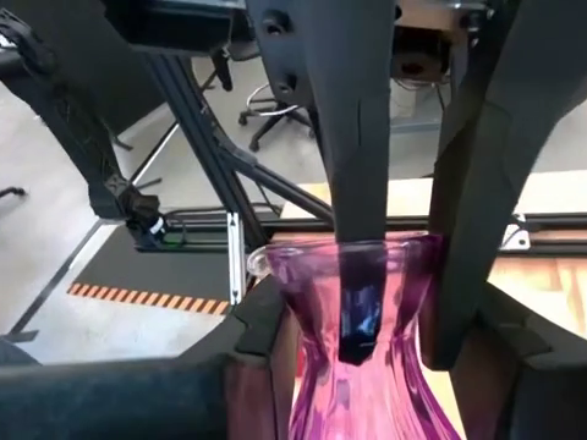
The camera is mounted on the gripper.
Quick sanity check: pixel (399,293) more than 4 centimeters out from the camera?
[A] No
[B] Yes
[B] Yes
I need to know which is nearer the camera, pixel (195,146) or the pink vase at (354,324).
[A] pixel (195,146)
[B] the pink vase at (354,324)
[B] the pink vase at (354,324)
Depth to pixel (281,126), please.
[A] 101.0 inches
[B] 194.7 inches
[A] 101.0 inches
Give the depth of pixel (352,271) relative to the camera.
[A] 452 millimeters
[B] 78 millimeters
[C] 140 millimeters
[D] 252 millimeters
[B] 78 millimeters
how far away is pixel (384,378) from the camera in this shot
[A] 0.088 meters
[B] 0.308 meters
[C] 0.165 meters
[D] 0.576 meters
[A] 0.088 meters
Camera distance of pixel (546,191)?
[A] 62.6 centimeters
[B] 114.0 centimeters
[A] 62.6 centimeters
